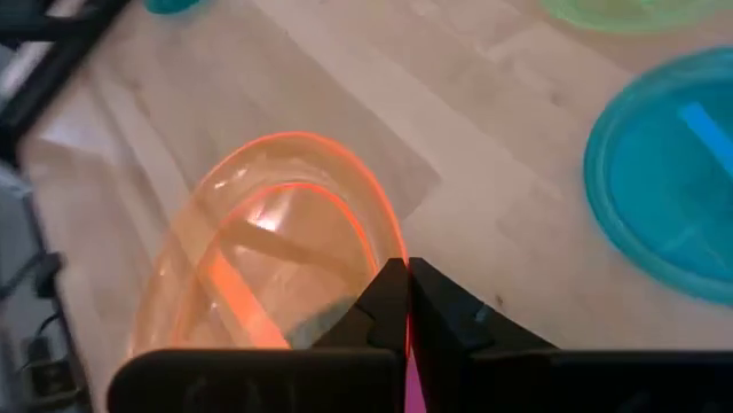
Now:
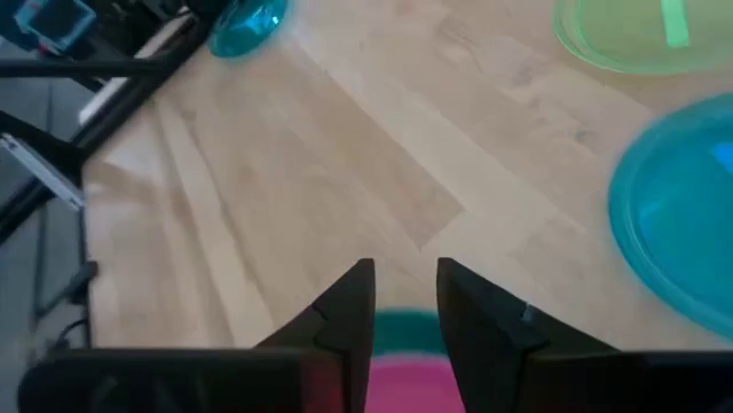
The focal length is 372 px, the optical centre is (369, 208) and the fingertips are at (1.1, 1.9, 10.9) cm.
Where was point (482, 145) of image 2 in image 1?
[458, 109]
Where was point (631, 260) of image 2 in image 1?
[604, 223]
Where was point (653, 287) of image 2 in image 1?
[625, 250]
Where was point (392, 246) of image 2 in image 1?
[371, 220]
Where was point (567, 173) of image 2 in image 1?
[544, 138]
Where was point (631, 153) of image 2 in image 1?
[605, 118]
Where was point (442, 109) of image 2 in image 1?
[412, 69]
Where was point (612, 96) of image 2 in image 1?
[586, 56]
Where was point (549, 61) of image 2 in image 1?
[522, 15]
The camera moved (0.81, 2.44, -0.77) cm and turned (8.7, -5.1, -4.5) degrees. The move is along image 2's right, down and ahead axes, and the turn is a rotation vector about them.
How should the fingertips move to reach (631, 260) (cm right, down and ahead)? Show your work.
In image 1: (604, 223)
Lens distortion: small
Without the rotation = (604, 223) rotated by (-8.7, 5.1, 4.5) degrees = (655, 305)
Disparity in y = 305 − 260 = 45 px
Pixels from centre = 305 − 208 = 97 px
Depth = (focal length × move down − pixels from centre × move ahead) ÷ disparity = (372 × 2.44 − 97 × (-0.77)) ÷ 45 = (907.68 − (-74.69)) ÷ 45 = 982.37 ÷ 45 = 21.8 cm
Right of the camera ≈ 15.6 cm
Down from the camera ≈ 3.1 cm
Offset = (right, down, depth) − fingertips = (15.6, 3.1, 21.8) − (1.1, 1.9, 10.9) = (14.5, 1.2, 10.9) cm
Would the fingertips close on that exact spot? no
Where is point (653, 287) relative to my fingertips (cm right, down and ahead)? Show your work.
In image 1: (625, 250)
Lens distortion: small
Without the rotation = (625, 250) rotated by (-8.7, 5.1, 4.5) degrees = (681, 338)
Disparity in y = 338 − 287 = 51 px
Pixels from centre = 338 − 208 = 130 px
Depth = (focal length × move down − pixels from centre × move ahead) ÷ disparity = (372 × 2.44 − 130 × (-0.77)) ÷ 51 = (907.68 − (-100.1)) ÷ 51 = 1007.78 ÷ 51 = 19.8 cm
Right of the camera ≈ 15.4 cm
Down from the camera ≈ 4.2 cm
Offset = (right, down, depth) − fingertips = (15.4, 4.2, 19.8) − (1.1, 1.9, 10.9) = (14.3, 2.3, 8.9) cm
Would the fingertips close on that exact spot? no
